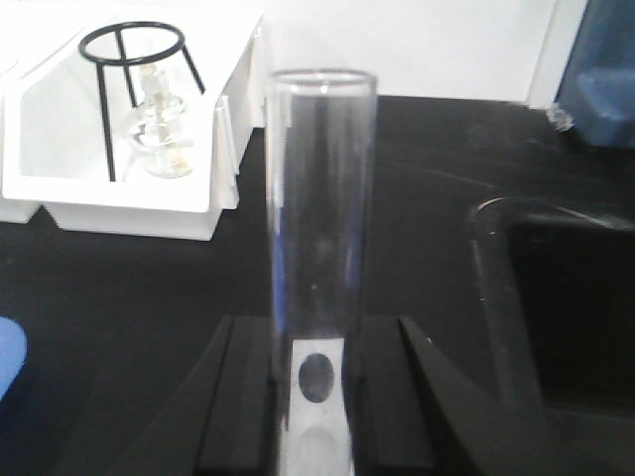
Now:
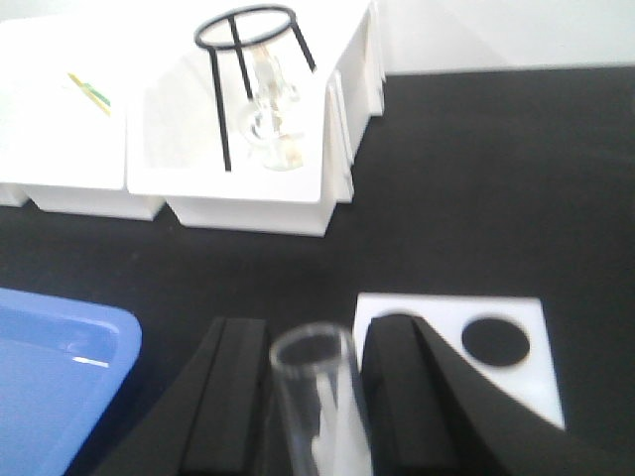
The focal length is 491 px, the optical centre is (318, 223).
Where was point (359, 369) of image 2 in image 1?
on the gripper
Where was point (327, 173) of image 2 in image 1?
[214, 184]
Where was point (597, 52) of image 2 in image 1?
[444, 84]
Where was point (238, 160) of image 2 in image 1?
[122, 168]
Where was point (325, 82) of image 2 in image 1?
[214, 105]
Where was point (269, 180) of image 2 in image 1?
[158, 191]
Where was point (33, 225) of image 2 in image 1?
out of view
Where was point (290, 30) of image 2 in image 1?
[179, 51]
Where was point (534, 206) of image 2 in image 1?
[390, 217]
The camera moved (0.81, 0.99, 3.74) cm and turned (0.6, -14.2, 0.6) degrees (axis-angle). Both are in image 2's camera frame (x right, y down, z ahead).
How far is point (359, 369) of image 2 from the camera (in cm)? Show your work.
Match in image 1: it moves with the camera, so can't triangulate
Depth by eye ≈ 10.4 cm
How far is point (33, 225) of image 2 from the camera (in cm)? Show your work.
Match in image 1: out of view, so can't triangulate
Depth by eye ≈ 42.9 cm
